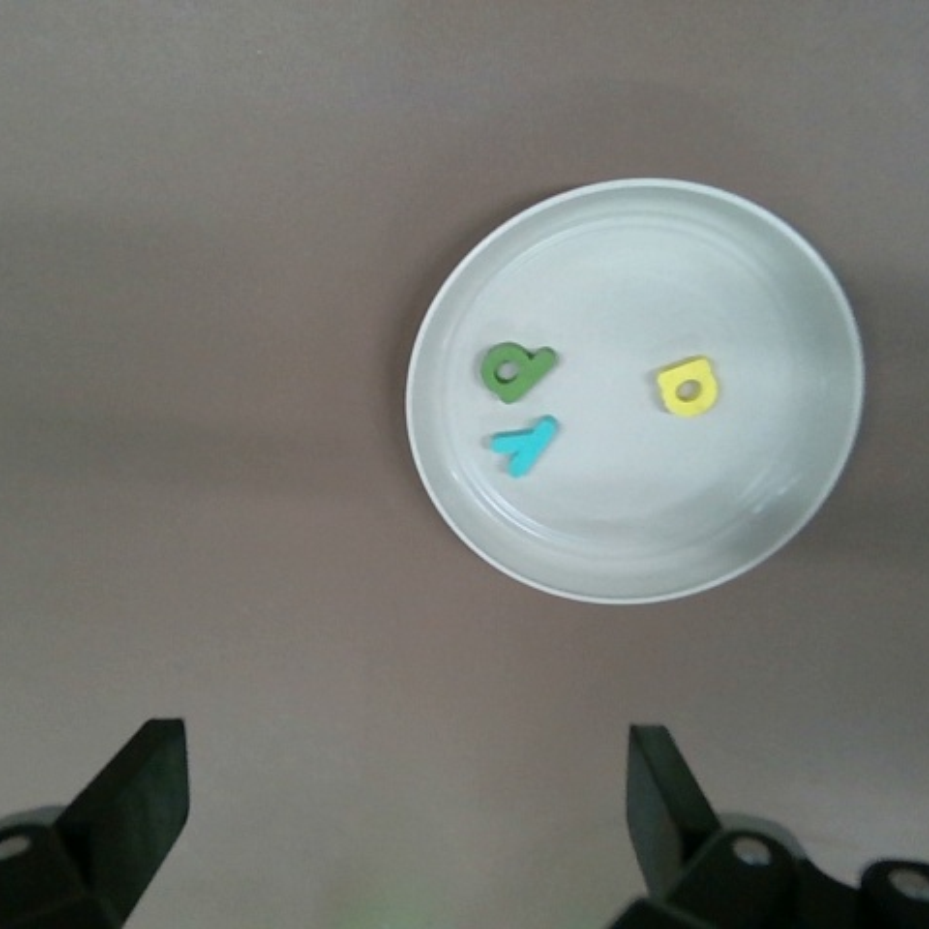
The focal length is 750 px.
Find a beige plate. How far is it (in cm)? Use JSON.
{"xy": [691, 511], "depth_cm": 36.9}
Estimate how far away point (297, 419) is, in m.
0.374
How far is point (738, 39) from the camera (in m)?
0.291
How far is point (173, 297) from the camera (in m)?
0.354
